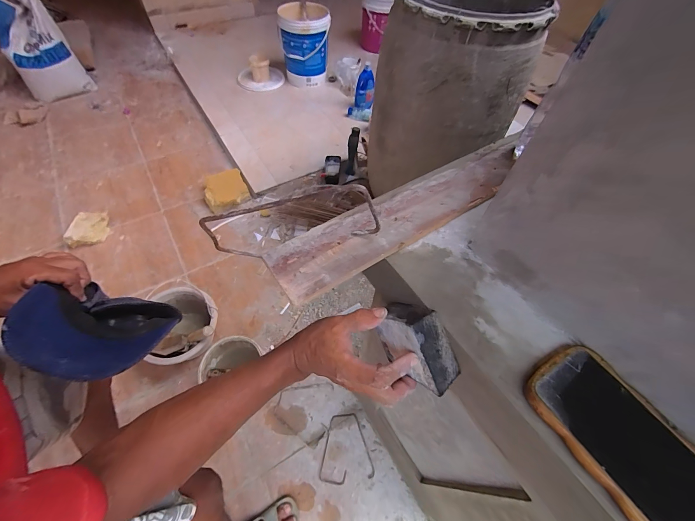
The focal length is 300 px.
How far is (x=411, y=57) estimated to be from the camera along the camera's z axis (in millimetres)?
788

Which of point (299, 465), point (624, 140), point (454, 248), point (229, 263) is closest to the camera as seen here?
point (624, 140)

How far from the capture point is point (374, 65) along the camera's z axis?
2137 mm

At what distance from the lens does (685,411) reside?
0.228m

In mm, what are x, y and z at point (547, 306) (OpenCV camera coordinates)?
(191, 43, 288)

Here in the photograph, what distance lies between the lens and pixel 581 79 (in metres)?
0.196

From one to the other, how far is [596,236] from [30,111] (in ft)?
7.554

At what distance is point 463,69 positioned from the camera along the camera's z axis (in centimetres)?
75.7

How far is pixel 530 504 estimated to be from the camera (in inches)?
13.85

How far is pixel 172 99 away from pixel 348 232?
199.8 cm

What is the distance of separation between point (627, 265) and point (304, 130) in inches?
66.04

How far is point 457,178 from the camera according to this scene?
39.1cm

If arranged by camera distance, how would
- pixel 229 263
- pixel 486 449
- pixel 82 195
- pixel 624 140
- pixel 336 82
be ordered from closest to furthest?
pixel 624 140
pixel 486 449
pixel 229 263
pixel 82 195
pixel 336 82

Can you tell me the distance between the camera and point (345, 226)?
1.116 ft

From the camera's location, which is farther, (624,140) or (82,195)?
(82,195)

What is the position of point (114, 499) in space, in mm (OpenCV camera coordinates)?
(-208, 212, 270)

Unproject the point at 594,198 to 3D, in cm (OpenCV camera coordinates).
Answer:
(17.4, -4.3, 21.3)

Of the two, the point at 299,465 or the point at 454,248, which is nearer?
the point at 454,248

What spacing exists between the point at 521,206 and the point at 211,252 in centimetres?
122.2

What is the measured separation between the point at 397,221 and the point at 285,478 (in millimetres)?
874

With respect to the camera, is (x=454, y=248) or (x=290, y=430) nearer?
(x=454, y=248)

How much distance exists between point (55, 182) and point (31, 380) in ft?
4.306

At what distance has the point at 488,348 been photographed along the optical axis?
0.279 m
